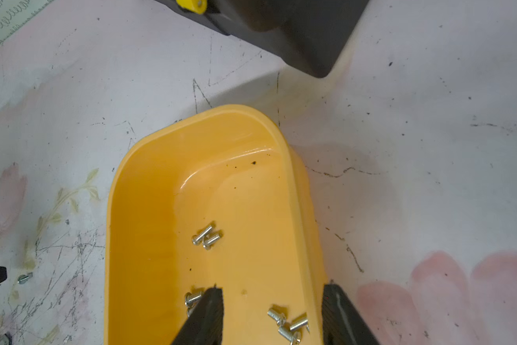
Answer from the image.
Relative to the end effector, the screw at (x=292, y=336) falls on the right.
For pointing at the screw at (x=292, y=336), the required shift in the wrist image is down.
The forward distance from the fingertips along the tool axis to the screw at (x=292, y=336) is 5.1 cm.
